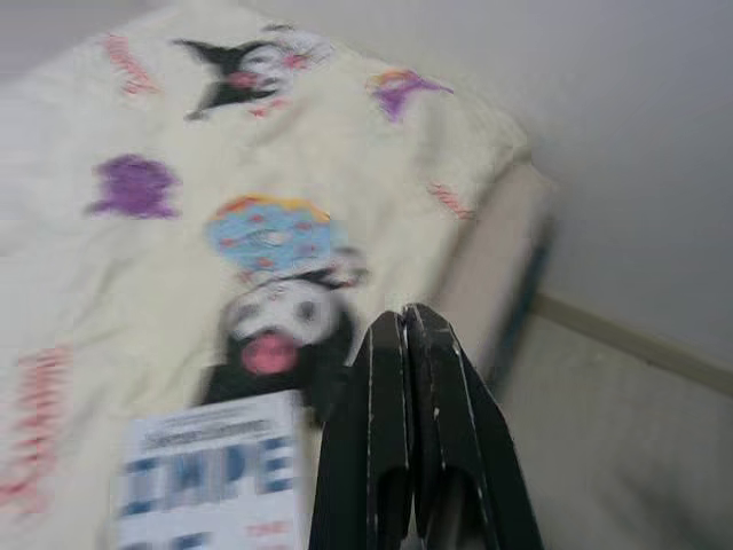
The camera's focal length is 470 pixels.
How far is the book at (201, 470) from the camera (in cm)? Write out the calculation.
True size ≈ 14.1 cm
Endpoints: (123, 470), (304, 470)
Apparent size = 304 − 123 = 181 px
Distance = focal length × true size ÷ apparent size = 470 × 14.1 ÷ 181 = 36.6 cm
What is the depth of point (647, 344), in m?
0.930
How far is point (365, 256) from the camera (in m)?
0.521
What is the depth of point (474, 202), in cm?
60.8
